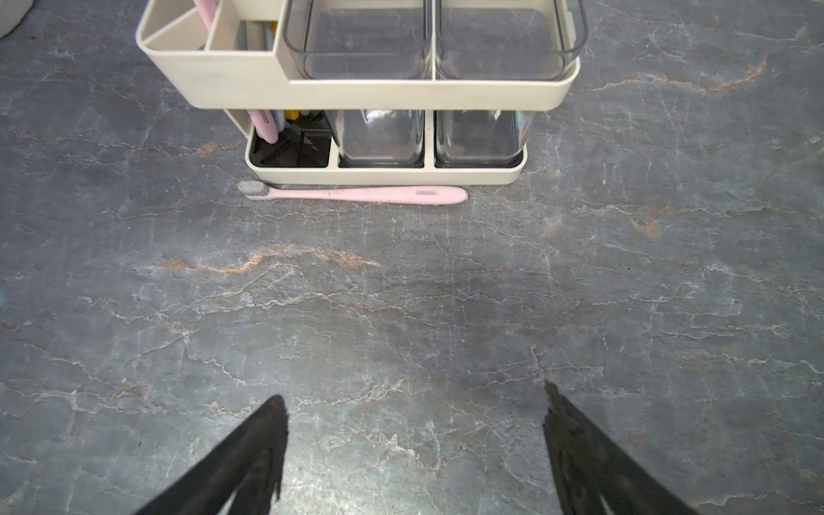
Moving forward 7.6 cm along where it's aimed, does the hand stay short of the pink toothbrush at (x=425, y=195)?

yes

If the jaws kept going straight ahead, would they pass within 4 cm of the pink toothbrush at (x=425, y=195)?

yes

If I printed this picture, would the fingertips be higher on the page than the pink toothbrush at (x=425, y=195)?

no

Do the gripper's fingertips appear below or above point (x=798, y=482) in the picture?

above

